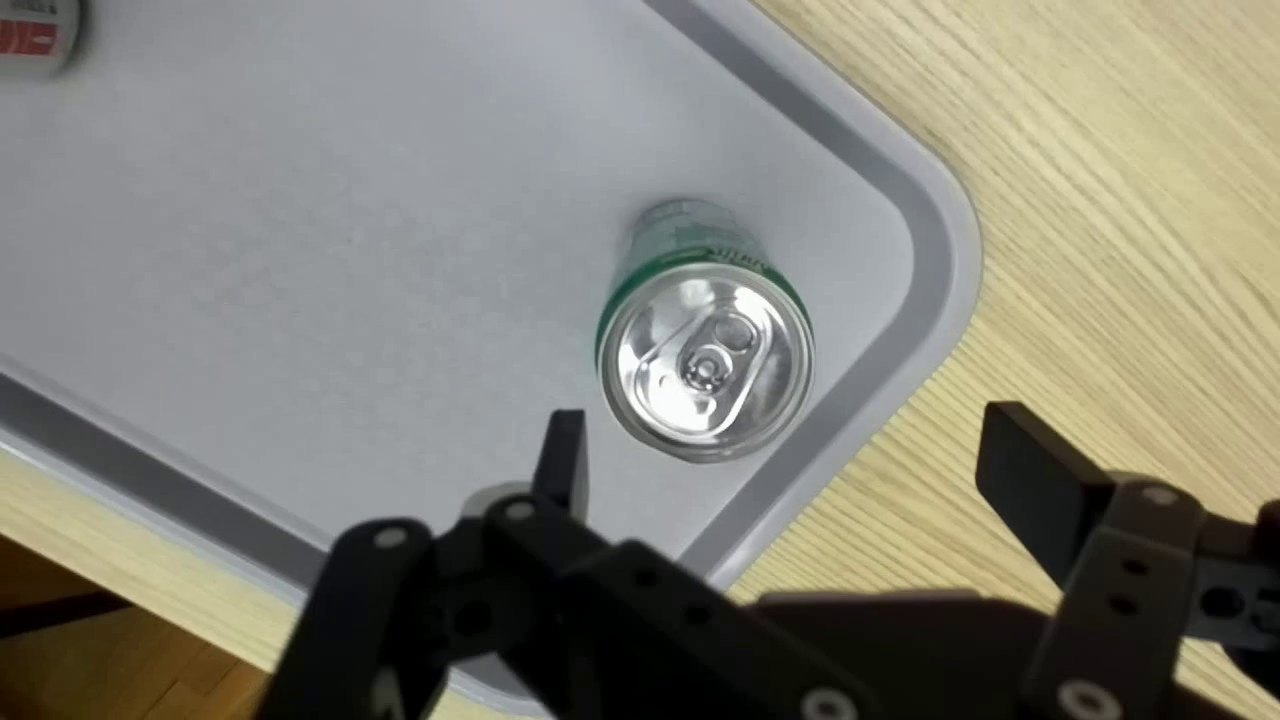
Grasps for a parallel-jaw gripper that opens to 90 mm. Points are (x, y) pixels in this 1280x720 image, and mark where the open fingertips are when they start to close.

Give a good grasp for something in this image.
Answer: [[565, 349], [833, 298]]

